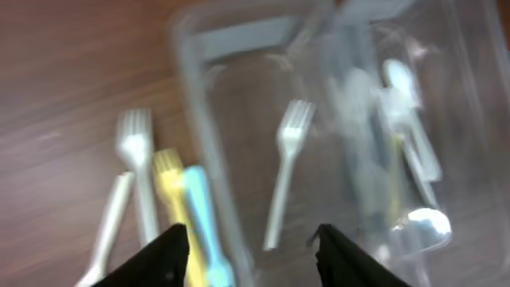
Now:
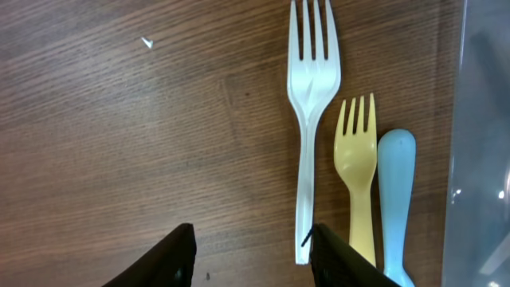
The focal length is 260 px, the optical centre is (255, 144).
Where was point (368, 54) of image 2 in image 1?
[169, 129]
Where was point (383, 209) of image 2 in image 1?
[197, 215]
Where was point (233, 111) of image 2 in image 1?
[99, 167]
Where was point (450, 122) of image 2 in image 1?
[222, 158]
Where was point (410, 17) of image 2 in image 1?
[186, 111]
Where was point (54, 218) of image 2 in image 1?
out of view
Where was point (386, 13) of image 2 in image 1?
[173, 110]
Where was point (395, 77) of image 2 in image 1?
[186, 139]
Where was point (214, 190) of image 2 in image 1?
[90, 218]
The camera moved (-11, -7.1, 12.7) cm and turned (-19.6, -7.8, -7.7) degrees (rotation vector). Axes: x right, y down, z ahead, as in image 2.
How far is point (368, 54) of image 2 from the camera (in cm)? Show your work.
Match in image 1: (169, 129)
Lens distortion: small
Without the rotation = (169, 129) rotated by (19.6, 7.8, 7.7) degrees = (210, 27)
Shift in x = 210 - 368 = -158 px
Pixels from centre = 210 - 255 = -45 px
Depth = (focal length · move right - pixels from centre · move ahead) / shift = (260 · (-11) - (-45) · 12.7) / (-158) = (-2860 - (-571.5)) / (-158) = -2288.5 / (-158) = 14.5 cm
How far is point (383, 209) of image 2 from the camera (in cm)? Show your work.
Match in image 1: (197, 215)
Lens distortion: small
Without the rotation = (197, 215) rotated by (19.6, 7.8, 7.7) degrees = (232, 118)
Shift in x = 232 - 383 = -151 px
Pixels from centre = 232 - 255 = -23 px
Depth = (focal length · move right - pixels from centre · move ahead) / shift = (260 · (-11) - (-23) · 12.7) / (-151) = (-2860 - (-292.1)) / (-151) = -2567.9 / (-151) = 17.0 cm
